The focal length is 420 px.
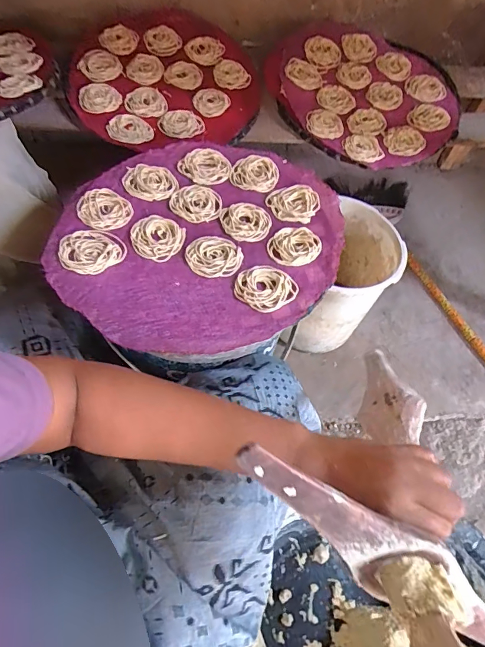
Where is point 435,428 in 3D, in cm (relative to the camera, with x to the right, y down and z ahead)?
(39.3, 21.3, 85.3)

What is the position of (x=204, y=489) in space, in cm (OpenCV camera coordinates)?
(-4.1, 17.6, 44.7)

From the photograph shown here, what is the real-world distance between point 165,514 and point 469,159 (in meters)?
1.44

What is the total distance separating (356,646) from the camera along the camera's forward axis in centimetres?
62.6

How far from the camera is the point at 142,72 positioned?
30.38 inches

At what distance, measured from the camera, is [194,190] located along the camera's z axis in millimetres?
595

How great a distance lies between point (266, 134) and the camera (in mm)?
769

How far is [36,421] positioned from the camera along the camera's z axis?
1.014 ft

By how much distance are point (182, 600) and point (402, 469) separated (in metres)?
0.25

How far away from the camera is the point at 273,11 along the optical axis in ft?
3.35

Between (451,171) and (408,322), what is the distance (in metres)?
0.68

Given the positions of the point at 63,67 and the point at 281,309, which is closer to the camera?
the point at 281,309

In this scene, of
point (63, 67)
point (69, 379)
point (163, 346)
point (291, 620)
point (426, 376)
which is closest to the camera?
point (69, 379)

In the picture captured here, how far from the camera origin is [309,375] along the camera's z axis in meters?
0.92

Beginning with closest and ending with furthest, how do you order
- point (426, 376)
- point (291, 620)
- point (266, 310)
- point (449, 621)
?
point (449, 621) < point (266, 310) < point (291, 620) < point (426, 376)

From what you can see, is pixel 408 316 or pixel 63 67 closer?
pixel 63 67

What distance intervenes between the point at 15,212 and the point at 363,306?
57.9cm

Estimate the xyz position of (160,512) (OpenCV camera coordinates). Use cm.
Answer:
(-8.5, 19.7, 43.6)

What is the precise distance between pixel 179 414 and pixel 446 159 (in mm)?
1341

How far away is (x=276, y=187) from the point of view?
0.62 m

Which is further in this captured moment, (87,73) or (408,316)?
(408,316)

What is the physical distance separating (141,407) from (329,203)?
403 millimetres

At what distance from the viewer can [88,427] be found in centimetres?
35.6
